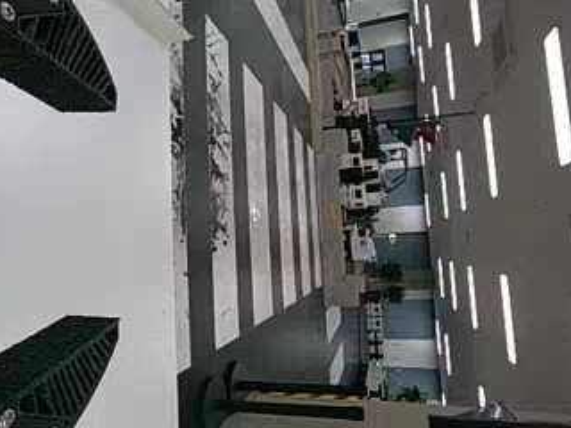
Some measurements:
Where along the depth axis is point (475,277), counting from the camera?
771 cm

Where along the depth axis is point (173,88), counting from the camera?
214 cm

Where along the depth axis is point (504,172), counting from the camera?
553 cm

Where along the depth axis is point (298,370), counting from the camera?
452 cm

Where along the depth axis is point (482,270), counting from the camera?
715 cm

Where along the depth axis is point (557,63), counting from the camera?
367 cm

